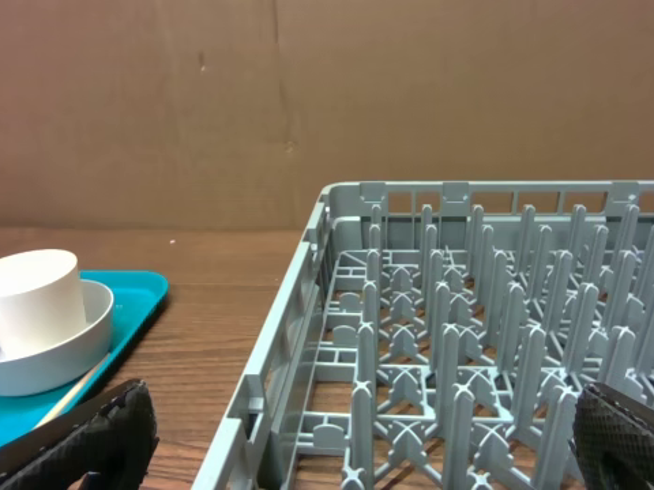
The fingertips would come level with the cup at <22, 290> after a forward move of 21.0cm.
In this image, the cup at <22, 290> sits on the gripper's left.
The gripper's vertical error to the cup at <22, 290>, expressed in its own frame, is 9.7cm down.
